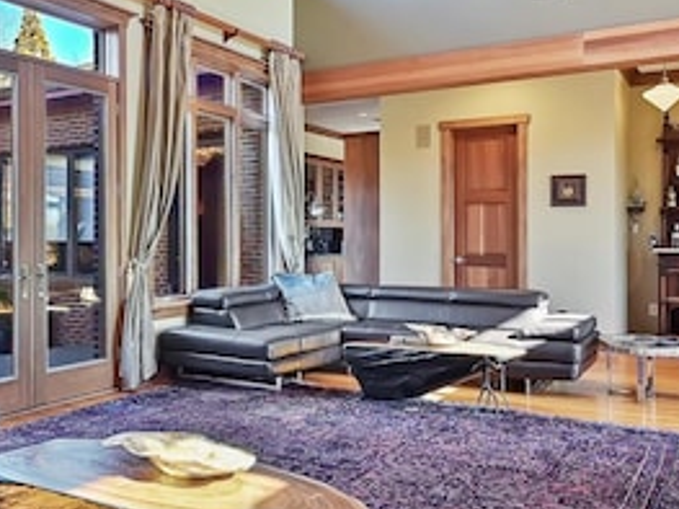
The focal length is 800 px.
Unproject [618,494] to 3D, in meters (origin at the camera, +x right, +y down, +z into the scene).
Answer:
(1.17, 1.05, 3.79)

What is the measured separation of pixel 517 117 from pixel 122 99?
15.9ft

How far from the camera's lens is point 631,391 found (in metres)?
6.35

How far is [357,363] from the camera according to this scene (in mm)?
5548

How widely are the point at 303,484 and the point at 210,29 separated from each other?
5.53 metres

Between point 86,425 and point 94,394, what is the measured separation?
36.8 inches

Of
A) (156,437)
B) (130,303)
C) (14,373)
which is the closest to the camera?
(156,437)

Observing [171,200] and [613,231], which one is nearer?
[171,200]

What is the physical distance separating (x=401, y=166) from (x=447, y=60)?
169 cm

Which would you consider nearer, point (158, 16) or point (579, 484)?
point (579, 484)

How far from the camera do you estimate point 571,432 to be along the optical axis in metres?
4.86

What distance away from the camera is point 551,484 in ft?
12.7

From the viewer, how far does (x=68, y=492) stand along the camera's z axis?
2.27m

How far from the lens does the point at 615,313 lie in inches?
350

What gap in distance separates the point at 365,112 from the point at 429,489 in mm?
7466

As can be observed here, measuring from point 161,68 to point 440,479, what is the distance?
12.8ft

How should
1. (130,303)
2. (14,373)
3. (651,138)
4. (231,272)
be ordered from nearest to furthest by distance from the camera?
(14,373) → (130,303) → (231,272) → (651,138)

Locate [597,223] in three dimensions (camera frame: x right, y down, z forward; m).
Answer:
(2.55, -0.32, 8.90)

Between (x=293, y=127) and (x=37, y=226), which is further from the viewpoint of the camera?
(x=293, y=127)

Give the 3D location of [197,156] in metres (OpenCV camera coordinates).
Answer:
(-1.36, -0.92, 7.35)

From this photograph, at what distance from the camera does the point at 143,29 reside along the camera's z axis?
619 centimetres

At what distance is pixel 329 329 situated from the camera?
6530mm

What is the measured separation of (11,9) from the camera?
4988mm
